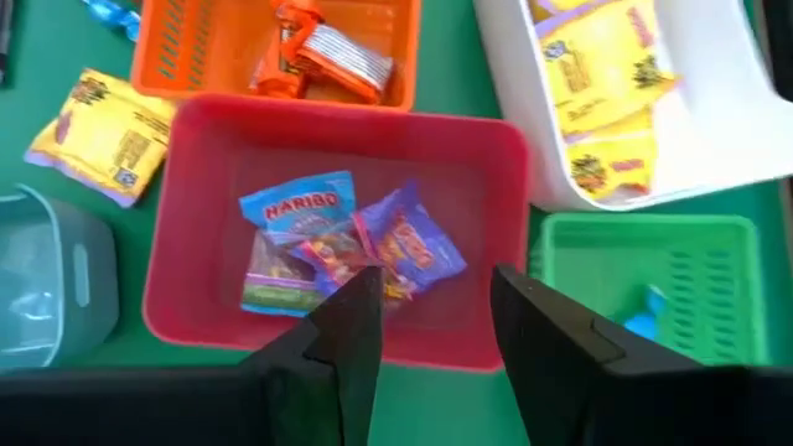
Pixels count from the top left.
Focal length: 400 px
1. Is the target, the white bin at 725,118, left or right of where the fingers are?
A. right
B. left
A
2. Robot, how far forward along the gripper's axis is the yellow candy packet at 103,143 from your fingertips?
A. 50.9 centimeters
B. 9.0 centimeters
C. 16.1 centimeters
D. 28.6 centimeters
C
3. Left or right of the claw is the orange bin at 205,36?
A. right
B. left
B
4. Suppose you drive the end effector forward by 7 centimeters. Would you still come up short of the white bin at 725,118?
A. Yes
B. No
A
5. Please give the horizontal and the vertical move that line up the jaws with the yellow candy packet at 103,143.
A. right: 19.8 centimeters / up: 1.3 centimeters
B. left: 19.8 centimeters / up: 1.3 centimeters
B
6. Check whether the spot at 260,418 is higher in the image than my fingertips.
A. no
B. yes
A
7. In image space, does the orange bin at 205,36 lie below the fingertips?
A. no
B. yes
A
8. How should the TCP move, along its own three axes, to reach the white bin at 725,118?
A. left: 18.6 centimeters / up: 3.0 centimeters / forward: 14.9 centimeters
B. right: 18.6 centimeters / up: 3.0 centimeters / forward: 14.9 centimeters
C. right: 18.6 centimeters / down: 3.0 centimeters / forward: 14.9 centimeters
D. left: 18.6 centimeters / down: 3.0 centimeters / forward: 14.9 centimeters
B
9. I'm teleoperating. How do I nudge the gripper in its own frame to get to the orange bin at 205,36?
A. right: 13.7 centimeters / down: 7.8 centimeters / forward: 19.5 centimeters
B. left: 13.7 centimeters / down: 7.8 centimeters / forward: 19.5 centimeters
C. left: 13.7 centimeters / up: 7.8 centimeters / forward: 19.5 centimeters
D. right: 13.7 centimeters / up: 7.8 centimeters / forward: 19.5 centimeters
C
